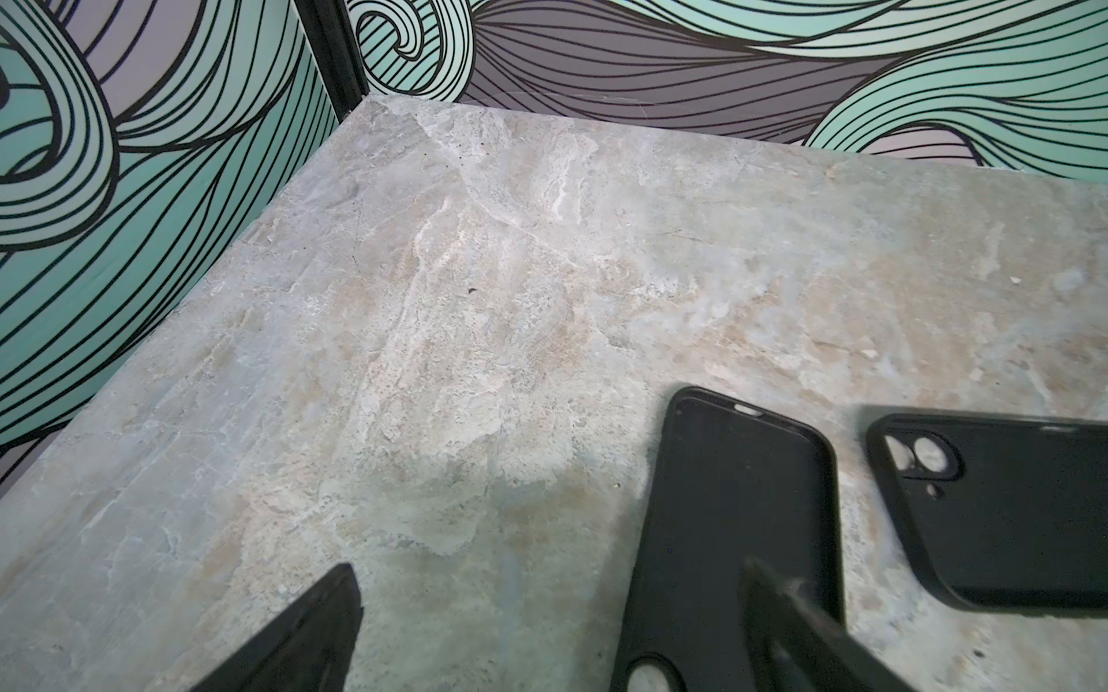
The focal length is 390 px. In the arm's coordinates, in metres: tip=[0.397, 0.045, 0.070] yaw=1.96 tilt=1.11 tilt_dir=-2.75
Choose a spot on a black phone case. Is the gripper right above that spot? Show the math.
Black phone case: pixel (738, 528)
Where the gripper would land: (542, 612)
Offset right in the picture ≈ 0.081 m
Offset up in the picture ≈ 0.026 m
Picture right, in the arm's axes = (cos(yaw), sin(yaw)) = (cos(1.96), sin(1.96)) = (-0.379, 0.925)
Picture up, in the arm's axes = (-sin(yaw), cos(yaw)) = (-0.925, -0.379)
Move = offset right × picture right + offset up × picture up = 0.081 × (-0.379, 0.925) + 0.026 × (-0.925, -0.379) = (-0.055, 0.065) m
Target = tip + move = (0.397, 0.045) + (-0.055, 0.065) = (0.342, 0.110) m
Length of the move = √((-0.055)² + 0.065²) = 0.085 m
Lined up (within 0.02 m)? 0.085 ≥ 0.02, so no
